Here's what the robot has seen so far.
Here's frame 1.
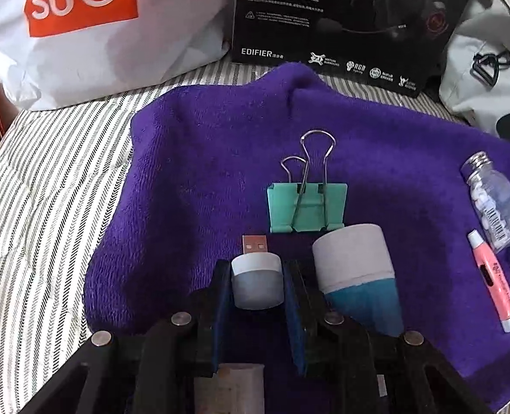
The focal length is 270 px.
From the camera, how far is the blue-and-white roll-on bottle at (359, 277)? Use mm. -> 98
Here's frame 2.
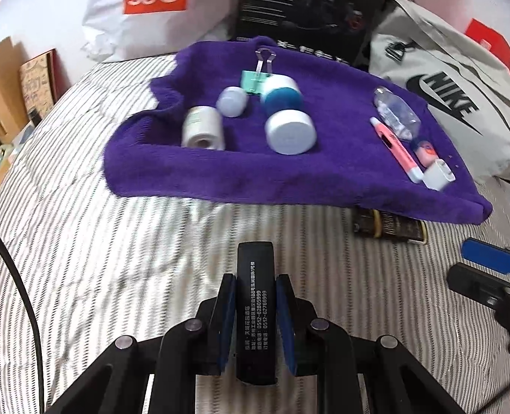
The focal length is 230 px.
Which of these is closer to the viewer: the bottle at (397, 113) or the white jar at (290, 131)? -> white jar
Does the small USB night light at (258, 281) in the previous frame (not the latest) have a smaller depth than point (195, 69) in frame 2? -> Yes
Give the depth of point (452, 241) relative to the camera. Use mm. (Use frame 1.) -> 148
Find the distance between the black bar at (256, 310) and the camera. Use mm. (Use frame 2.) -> 108
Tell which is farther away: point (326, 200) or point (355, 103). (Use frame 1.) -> point (355, 103)
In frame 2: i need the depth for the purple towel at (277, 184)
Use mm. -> 138
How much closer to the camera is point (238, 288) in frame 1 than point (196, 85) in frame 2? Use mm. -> 92
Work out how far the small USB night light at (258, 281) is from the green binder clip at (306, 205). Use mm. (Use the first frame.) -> 50
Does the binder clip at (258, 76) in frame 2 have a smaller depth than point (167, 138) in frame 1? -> No
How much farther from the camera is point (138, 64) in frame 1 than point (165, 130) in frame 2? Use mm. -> 24
